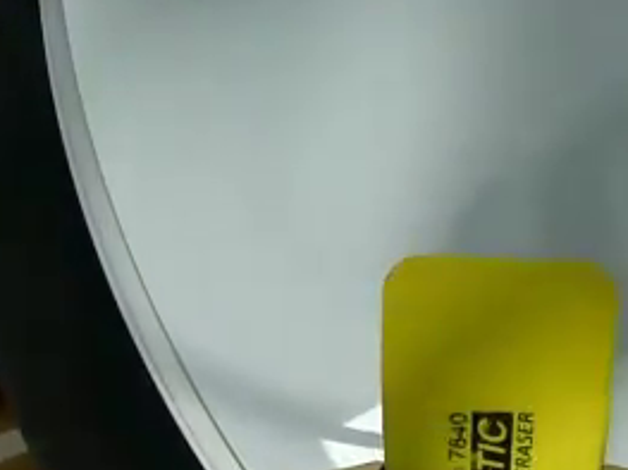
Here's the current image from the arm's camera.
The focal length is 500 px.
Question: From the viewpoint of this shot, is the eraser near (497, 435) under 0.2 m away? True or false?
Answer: True

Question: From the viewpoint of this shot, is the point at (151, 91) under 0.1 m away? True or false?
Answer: False

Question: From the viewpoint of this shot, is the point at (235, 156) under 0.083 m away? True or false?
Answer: False

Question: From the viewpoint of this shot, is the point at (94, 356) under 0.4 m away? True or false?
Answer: True

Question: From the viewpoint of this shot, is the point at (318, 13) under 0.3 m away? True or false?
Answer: True

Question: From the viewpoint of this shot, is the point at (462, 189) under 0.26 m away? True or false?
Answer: True

